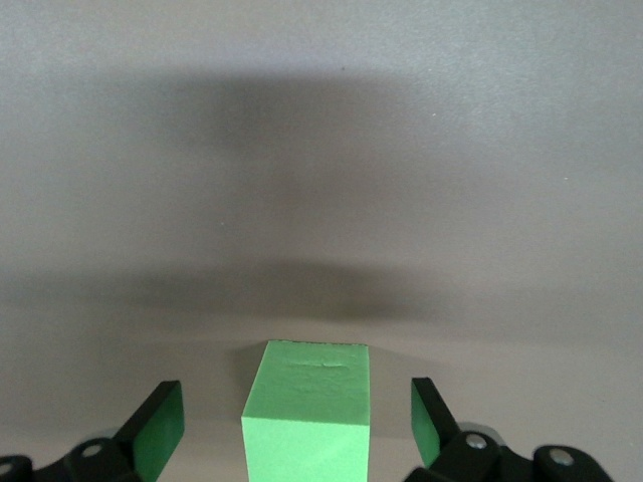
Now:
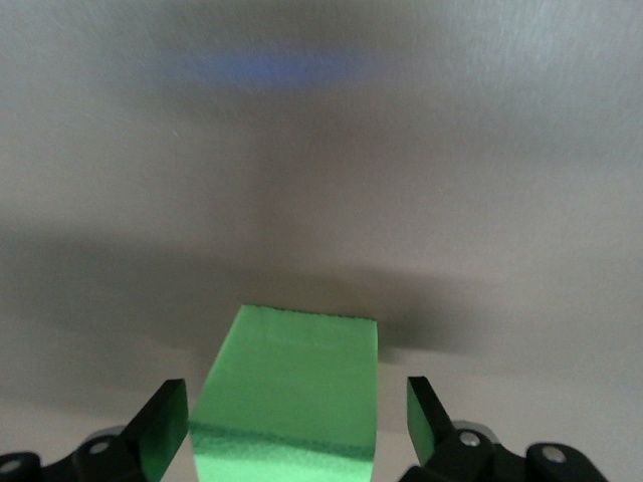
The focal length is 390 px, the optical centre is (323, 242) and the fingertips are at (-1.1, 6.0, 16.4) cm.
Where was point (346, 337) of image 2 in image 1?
[346, 357]
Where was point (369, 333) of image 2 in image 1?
[362, 354]
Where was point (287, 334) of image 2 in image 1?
[304, 358]
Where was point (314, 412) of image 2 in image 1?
[328, 407]
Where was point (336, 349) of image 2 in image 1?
[339, 366]
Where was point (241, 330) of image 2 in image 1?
[270, 358]
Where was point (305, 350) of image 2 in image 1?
[318, 368]
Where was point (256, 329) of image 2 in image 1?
[281, 356]
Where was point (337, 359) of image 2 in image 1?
[340, 373]
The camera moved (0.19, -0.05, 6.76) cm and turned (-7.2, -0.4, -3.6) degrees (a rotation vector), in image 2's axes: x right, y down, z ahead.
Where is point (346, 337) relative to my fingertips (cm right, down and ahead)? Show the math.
Same point in image 1: (346, 357)
Lens distortion: small
Without the rotation = (346, 357) rotated by (7.2, 0.4, 3.6) degrees = (342, 307)
Disparity in y = 307 - 337 = -30 px
Pixels from centre = 307 - 242 = 65 px
Depth = (focal length * move down - pixels from centre * move ahead) / disparity = (390 * (-0.05) - 65 * 6.76) / (-30) = (-19.5 - 439.4) / (-30) = -458.9 / (-30) = 15.3 cm
Right of the camera = (x - centre x) * depth / focal length = (346 - 323) * 15.3 / 390 = 0.9 cm
Down from the camera = (y - centre y) * depth / focal length = (337 - 242) * 15.3 / 390 = 3.7 cm
Offset = (right, down, depth) - fingertips = (0.9, 3.7, 15.3) - (-1.1, 6.0, 16.4) = (2.0, -2.3, -1.1) cm
Between the fingers? no
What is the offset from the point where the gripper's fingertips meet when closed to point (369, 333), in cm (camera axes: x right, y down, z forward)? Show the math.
Same point in image 1: (362, 354)
Lens distortion: small
Without the rotation = (362, 354) rotated by (7.2, 0.4, 3.6) degrees = (358, 305)
Disparity in y = 305 - 333 = -28 px
Pixels from centre = 305 - 242 = 63 px
Depth = (focal length * move down - pixels from centre * move ahead) / disparity = (390 * (-0.05) - 63 * 6.76) / (-28) = (-19.5 - 425.88) / (-28) = -445.38 / (-28) = 15.9 cm
Right of the camera = (x - centre x) * depth / focal length = (369 - 323) * 15.9 / 390 = 1.9 cm
Down from the camera = (y - centre y) * depth / focal length = (333 - 242) * 15.9 / 390 = 3.7 cm
Offset = (right, down, depth) - fingertips = (1.9, 3.7, 15.9) - (-1.1, 6.0, 16.4) = (3.0, -2.3, -0.5) cm
Between the fingers? no
